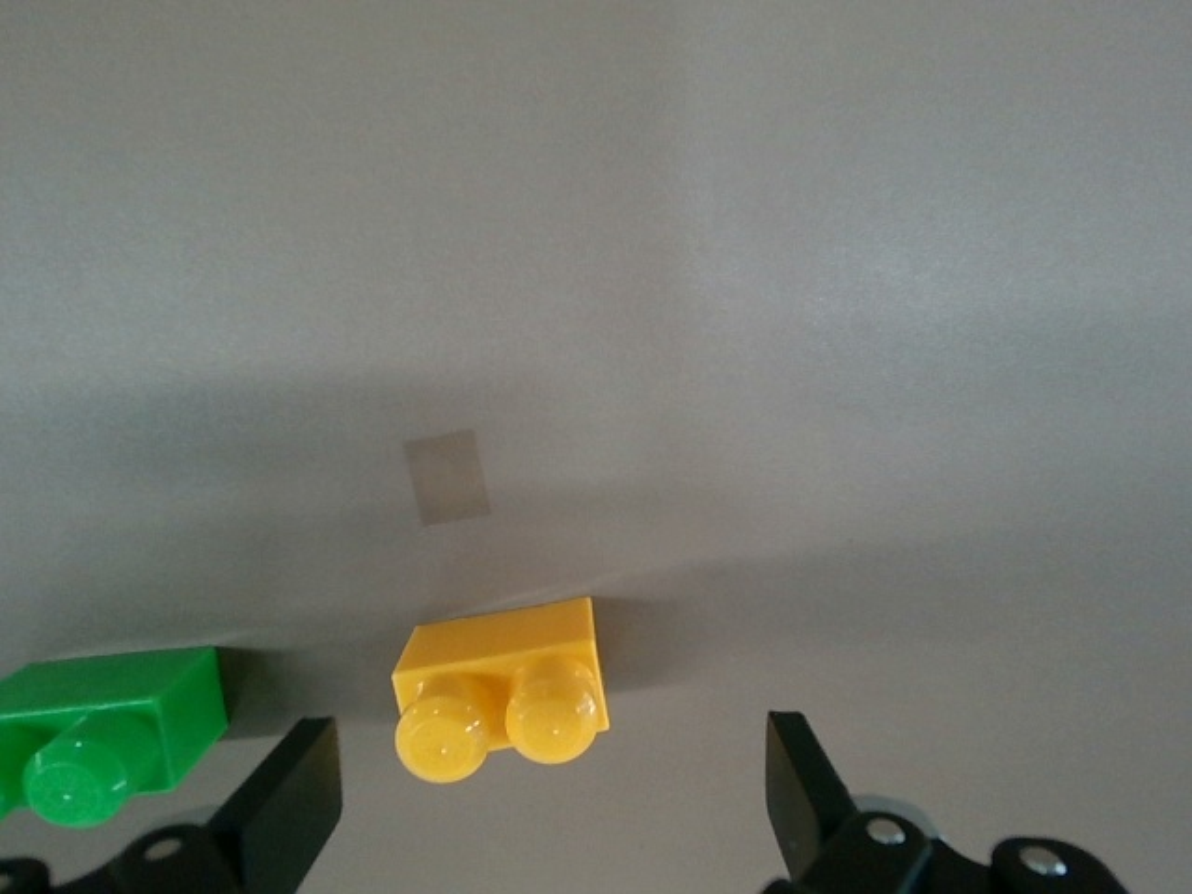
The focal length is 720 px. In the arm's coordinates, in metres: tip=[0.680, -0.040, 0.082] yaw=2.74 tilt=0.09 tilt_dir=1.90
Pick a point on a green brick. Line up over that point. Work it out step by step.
Green brick: at (101, 731)
Where the gripper would land: (556, 589)
Offset right in the picture: about -0.135 m
Offset up in the picture: about -0.023 m
Picture right, in the arm's axes = (cos(yaw), sin(yaw)) = (cos(2.74), sin(2.74)) = (-0.920, 0.391)
Picture up, in the arm's axes = (-sin(yaw), cos(yaw)) = (-0.391, -0.920)
Move = offset right * picture right + offset up * picture up = -0.135 * (-0.920, 0.391) + (-0.023) * (-0.391, -0.920) = (0.133, -0.032) m
Goal = tip + move = (0.680, -0.040) + (0.133, -0.032) = (0.813, -0.072) m
Length of the move = sqrt(0.133^2 + (-0.032)^2) = 0.137 m
Lined up before the move (within 0.02 m)? 0.137 >= 0.02, so no
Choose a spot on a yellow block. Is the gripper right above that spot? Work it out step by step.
Yellow block: at (487, 684)
Where the gripper would land: (556, 589)
Offset right in the picture: about -0.023 m
Offset up in the picture: about -0.018 m
Picture right, in the arm's axes = (cos(yaw), sin(yaw)) = (cos(2.74), sin(2.74)) = (-0.920, 0.391)
Picture up, in the arm's axes = (-sin(yaw), cos(yaw)) = (-0.391, -0.920)
Move = offset right * picture right + offset up * picture up = -0.023 * (-0.920, 0.391) + (-0.018) * (-0.391, -0.920) = (0.028, 0.008) m
Goal = tip + move = (0.680, -0.040) + (0.028, 0.008) = (0.708, -0.032) m
Length of the move = sqrt(0.028^2 + 0.008^2) = 0.029 m
Lined up (within 0.02 m)? 0.029 >= 0.02, so no
